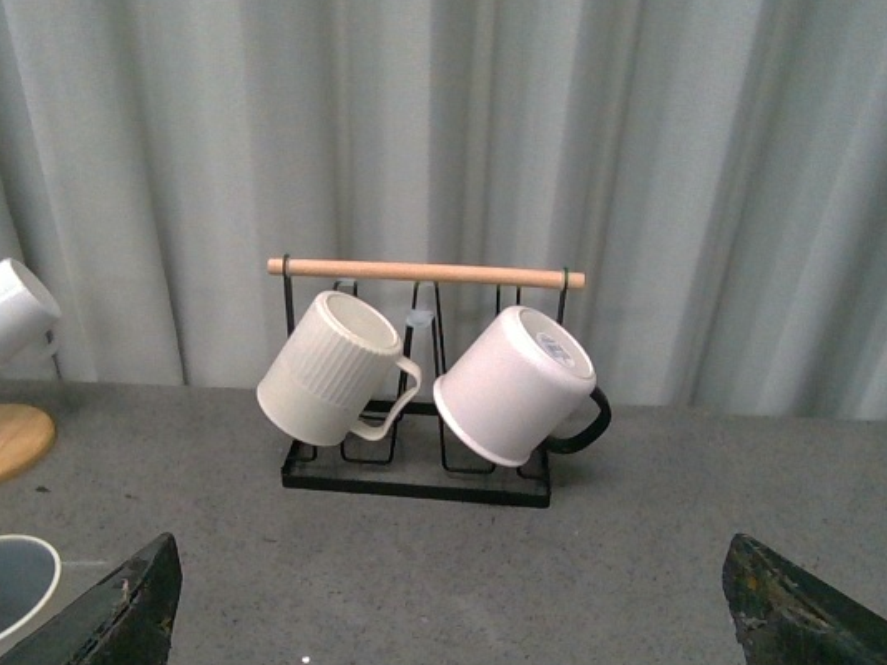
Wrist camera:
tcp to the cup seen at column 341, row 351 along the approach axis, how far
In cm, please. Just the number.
35.2
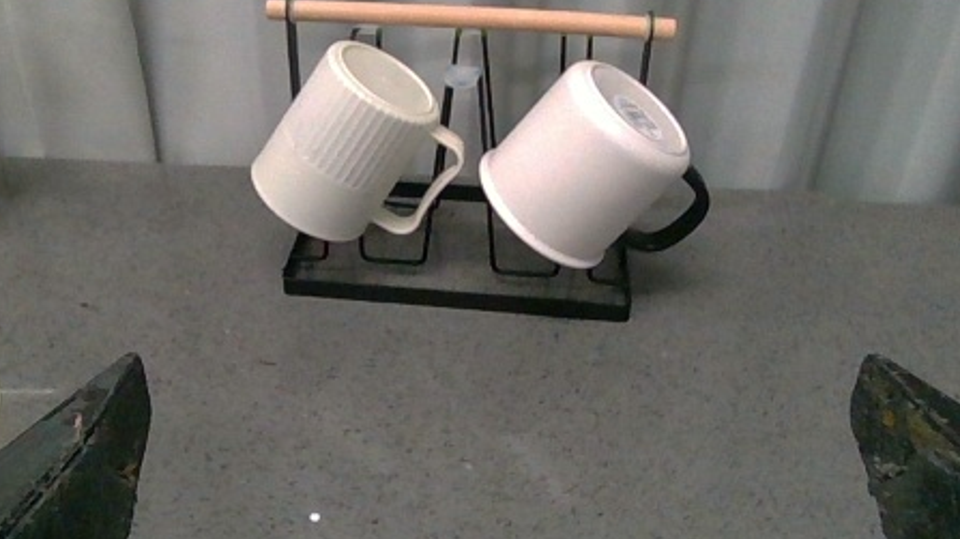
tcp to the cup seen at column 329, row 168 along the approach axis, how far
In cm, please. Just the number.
35.1
